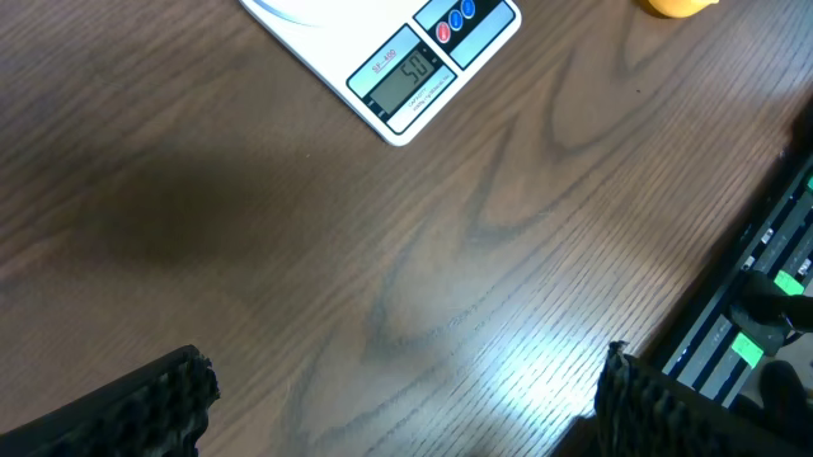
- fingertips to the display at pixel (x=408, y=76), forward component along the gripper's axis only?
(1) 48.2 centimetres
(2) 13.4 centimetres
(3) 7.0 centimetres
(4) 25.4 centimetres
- (4) 25.4 centimetres
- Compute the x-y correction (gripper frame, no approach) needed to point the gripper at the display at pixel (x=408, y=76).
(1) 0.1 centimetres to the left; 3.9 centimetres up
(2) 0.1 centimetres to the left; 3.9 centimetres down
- (1) 0.1 centimetres to the left; 3.9 centimetres up
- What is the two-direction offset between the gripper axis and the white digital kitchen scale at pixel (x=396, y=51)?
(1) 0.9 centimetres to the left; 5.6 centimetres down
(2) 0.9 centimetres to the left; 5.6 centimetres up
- (2) 0.9 centimetres to the left; 5.6 centimetres up
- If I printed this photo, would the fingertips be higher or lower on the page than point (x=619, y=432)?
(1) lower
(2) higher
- (2) higher
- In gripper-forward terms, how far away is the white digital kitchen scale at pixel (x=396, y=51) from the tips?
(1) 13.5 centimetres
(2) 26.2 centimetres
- (2) 26.2 centimetres
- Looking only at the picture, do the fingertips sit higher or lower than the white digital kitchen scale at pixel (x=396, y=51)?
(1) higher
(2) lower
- (2) lower
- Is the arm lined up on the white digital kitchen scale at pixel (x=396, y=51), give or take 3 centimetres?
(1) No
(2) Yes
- (1) No
